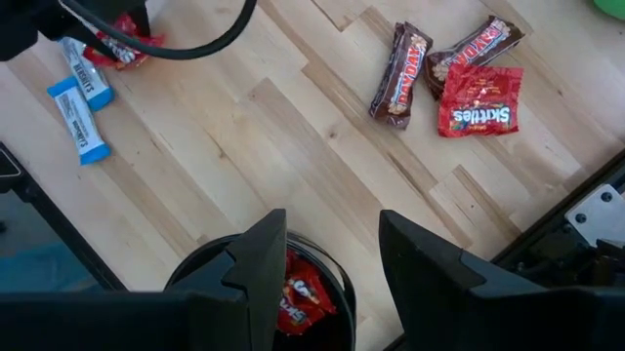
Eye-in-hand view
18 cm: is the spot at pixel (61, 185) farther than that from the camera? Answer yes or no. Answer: Yes
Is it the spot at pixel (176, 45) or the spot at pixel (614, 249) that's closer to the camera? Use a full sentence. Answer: Between the spot at pixel (176, 45) and the spot at pixel (614, 249), the one that comes first in depth is the spot at pixel (614, 249).
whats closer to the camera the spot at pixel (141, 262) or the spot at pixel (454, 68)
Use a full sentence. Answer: Out of the spot at pixel (141, 262) and the spot at pixel (454, 68), closest to the camera is the spot at pixel (454, 68).
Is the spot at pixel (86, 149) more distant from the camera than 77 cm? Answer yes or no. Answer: No
